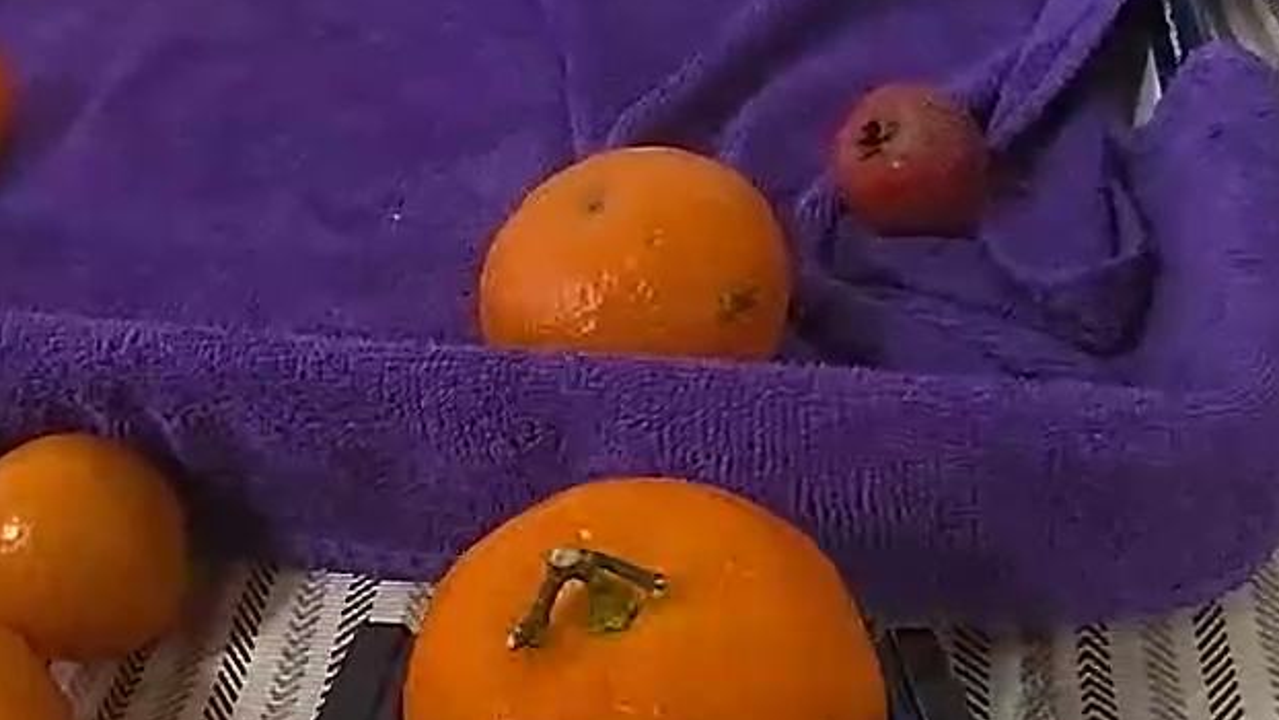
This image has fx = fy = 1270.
### In the wrist camera image, does the small red fruit at pixel 911,157 need to be moved right or left to be at the large orange at pixel 648,712?
left

### In camera depth, does carrying the large orange at pixel 648,712 to the small red fruit at pixel 911,157 take it farther from the lens or closer to the lens?
farther

### At a 0.054 m opening, is the small red fruit at pixel 911,157 narrow enough for the gripper fingers? Yes or no?
yes

